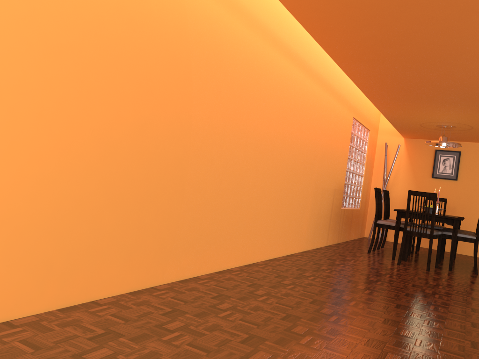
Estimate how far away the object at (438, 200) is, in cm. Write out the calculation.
Endpoints: (439, 188), (436, 214)
Physical size ≈ 30.3 cm
Size in pixels = sqrt((439 - 436)^2 + (214 - 188)^2) = 26 px
Focal length ≈ 410 px
Depth = focal length * physical size / size in pixels = 410 * 30.3 / 26 = 477.8 cm
